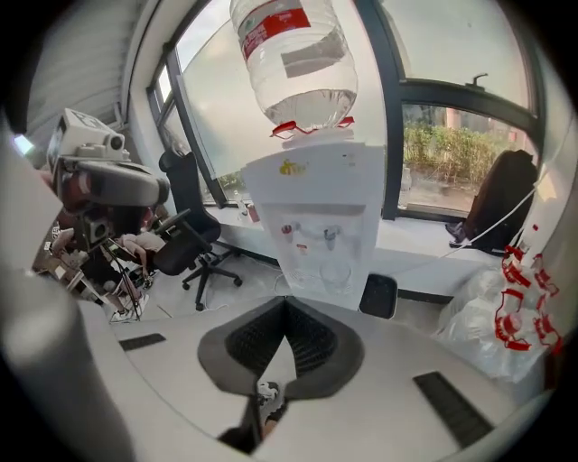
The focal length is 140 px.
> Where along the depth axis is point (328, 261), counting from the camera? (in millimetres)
392mm
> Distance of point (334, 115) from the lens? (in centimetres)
23.2cm
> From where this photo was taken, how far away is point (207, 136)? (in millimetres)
1131mm
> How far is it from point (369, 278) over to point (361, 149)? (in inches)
28.9in
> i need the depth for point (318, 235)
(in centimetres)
35.9cm
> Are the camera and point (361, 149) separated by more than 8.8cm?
yes
